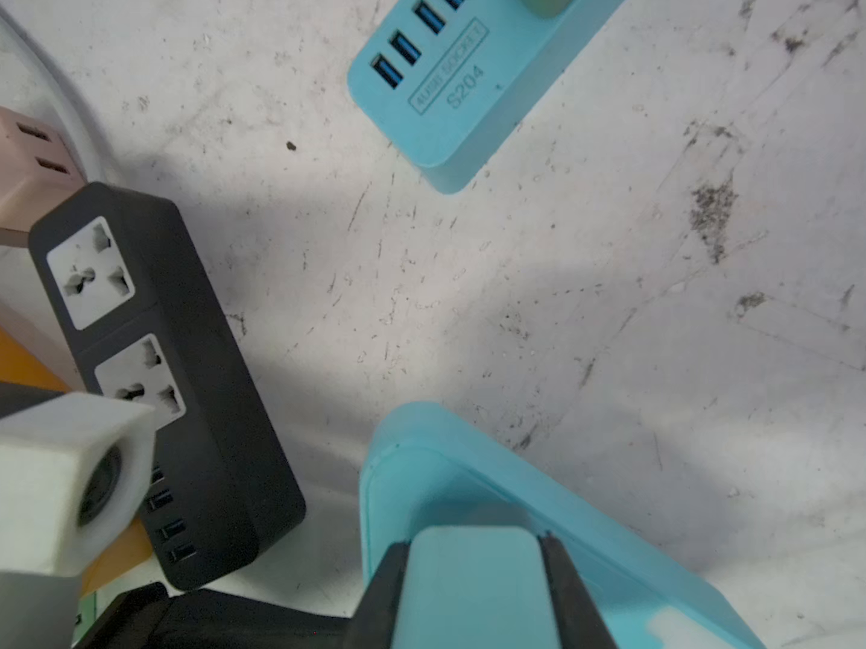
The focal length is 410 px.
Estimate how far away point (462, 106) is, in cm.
13.8
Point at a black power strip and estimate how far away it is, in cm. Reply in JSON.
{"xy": [113, 253], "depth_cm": 16.5}
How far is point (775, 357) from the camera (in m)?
0.153
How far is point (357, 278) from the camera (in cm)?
18.0
